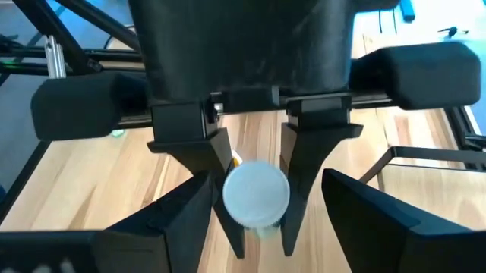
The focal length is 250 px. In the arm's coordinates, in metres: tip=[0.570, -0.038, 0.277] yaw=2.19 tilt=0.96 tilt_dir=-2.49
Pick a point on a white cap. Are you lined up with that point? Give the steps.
White cap: pixel (255, 188)
Spot straight below the gripper: (271, 178)
Offset right in the picture ≈ -0.007 m
Offset up in the picture ≈ -0.007 m
Picture right, in the arm's axes = (cos(yaw), sin(yaw)) = (cos(2.19), sin(2.19)) = (-0.580, 0.814)
Picture up, in the arm's axes = (-sin(yaw), cos(yaw)) = (-0.814, -0.580)
Move = offset right × picture right + offset up × picture up = -0.007 × (-0.580, 0.814) + (-0.007) × (-0.814, -0.580) = (0.010, -0.002) m
Target = tip + move = (0.570, -0.038) + (0.010, -0.002) = (0.580, -0.040) m
Length of the move = √(0.010² + (-0.002)²) = 0.010 m
Lined up (within 0.02 m)? 0.010 < 0.02, so yes
